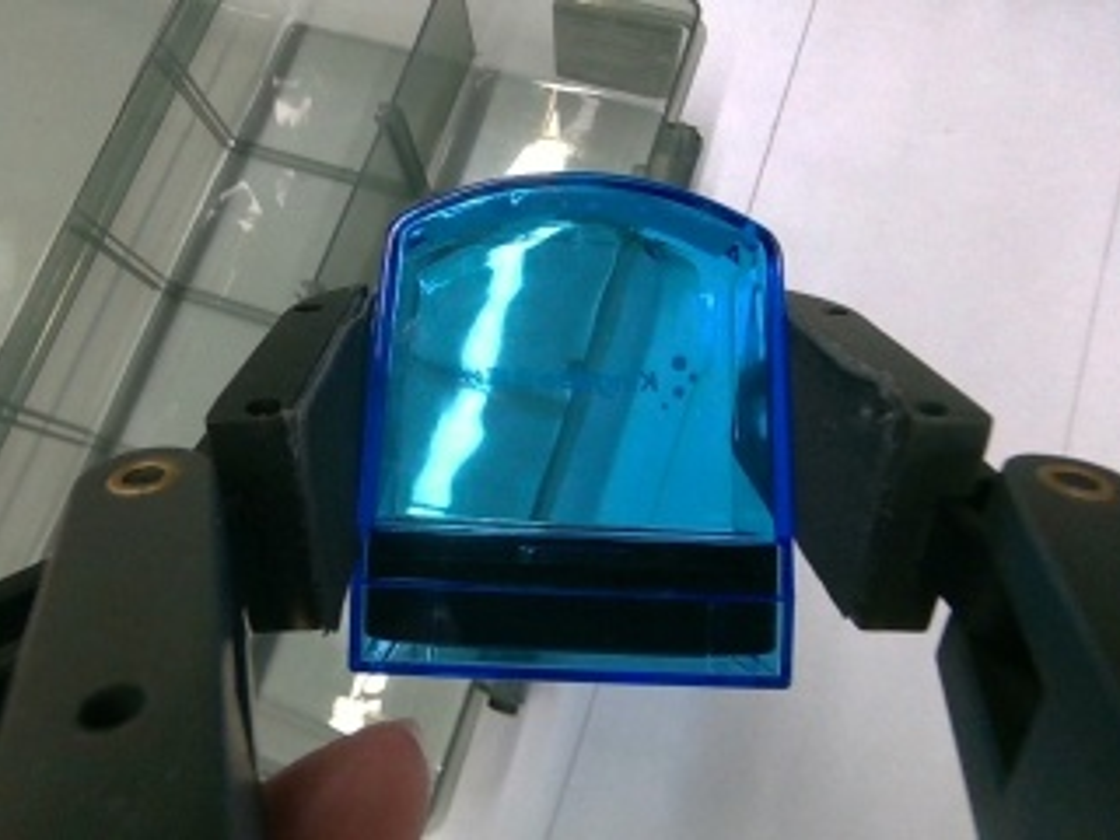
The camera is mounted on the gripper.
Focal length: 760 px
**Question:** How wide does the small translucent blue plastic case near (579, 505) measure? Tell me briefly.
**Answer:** 48 millimeters, roughly.

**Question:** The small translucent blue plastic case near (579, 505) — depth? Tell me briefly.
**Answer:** The small translucent blue plastic case near (579, 505) sits about 84 millimeters away.

